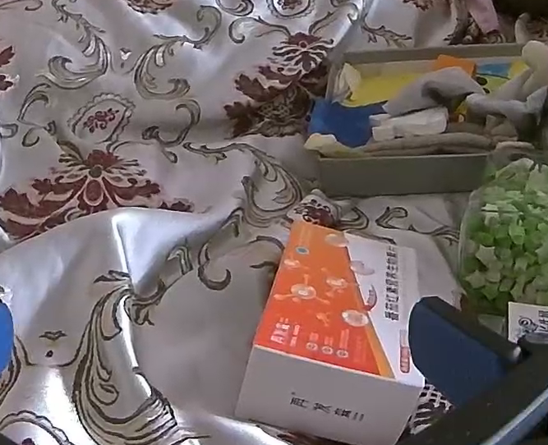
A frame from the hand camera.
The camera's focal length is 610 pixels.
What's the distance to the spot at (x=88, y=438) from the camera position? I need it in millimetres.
about 250 mm
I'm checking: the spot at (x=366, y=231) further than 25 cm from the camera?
yes
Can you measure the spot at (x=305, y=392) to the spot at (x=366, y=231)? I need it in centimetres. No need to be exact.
about 21 cm
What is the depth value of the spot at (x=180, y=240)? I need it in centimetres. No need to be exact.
about 39 cm
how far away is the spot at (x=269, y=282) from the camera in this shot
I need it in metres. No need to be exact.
about 0.36 m
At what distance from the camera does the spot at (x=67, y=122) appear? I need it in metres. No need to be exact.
about 0.57 m
